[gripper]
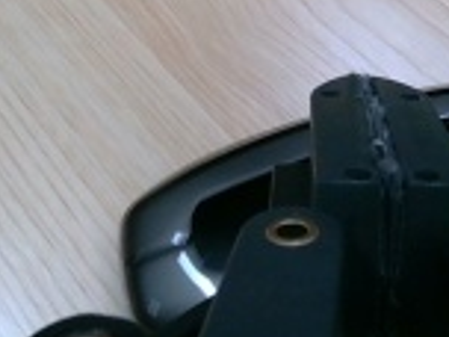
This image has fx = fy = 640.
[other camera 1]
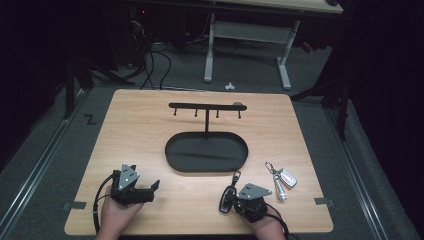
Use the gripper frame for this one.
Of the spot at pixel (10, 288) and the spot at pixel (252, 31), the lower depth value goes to the spot at pixel (10, 288).
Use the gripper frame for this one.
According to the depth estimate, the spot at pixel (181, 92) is 14.2 cm from the camera.
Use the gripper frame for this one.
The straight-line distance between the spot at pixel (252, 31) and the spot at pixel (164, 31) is 2.1 cm.
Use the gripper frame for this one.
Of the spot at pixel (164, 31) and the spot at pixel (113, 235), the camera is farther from the spot at pixel (164, 31).
